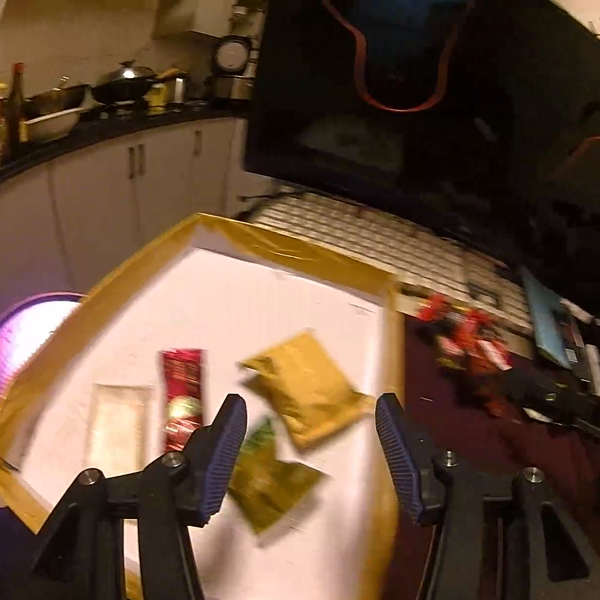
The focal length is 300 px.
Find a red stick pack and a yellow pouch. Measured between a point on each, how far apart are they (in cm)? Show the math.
Red stick pack: at (183, 393), depth ≈ 18.6 cm
Yellow pouch: at (311, 388), depth ≈ 19.4 cm
Offset in the image plane ≈ 8.5 cm
Depth offset = 19.4 − 18.6 = 0.8 cm
Straight-line distance = √(offset in the image plane² + depth offset²) = √(8.5² + 0.8²) = 8.5 cm
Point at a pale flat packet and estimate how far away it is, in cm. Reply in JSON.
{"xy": [119, 427], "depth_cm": 15.1}
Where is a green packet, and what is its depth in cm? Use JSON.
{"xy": [272, 483], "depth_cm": 13.8}
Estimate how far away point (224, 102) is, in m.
1.348
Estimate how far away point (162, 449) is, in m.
0.159
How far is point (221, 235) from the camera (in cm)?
31.7
